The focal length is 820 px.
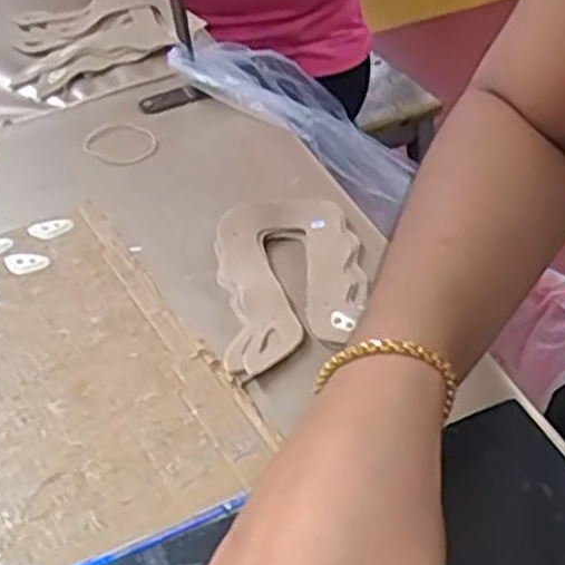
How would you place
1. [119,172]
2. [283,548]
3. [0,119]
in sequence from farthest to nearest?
[0,119] → [119,172] → [283,548]

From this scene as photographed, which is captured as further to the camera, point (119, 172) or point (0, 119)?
point (0, 119)

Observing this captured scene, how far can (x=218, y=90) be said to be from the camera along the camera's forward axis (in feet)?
1.917

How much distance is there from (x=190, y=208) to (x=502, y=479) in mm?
271

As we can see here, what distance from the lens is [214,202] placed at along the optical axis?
52.0cm

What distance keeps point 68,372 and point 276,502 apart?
20.1 cm

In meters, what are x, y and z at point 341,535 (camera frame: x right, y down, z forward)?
(0.017, 0.071, 0.224)

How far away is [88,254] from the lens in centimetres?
48.0

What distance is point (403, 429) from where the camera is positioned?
241 millimetres

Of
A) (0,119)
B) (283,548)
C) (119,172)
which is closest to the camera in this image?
(283,548)

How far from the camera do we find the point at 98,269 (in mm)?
471

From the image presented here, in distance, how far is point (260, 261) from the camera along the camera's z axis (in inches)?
17.93

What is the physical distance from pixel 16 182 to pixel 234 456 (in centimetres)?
27.3

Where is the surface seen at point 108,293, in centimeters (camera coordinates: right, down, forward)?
(-9.4, 0.7, 45.1)

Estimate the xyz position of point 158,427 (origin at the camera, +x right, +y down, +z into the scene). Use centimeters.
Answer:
(-5.7, 6.8, 37.9)

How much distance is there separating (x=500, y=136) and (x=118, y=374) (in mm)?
213

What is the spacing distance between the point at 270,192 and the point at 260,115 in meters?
0.093

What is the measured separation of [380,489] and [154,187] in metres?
0.345

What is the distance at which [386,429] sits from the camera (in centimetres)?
23.9

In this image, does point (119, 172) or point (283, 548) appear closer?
point (283, 548)

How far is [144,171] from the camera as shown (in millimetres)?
547

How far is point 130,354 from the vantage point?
415 millimetres
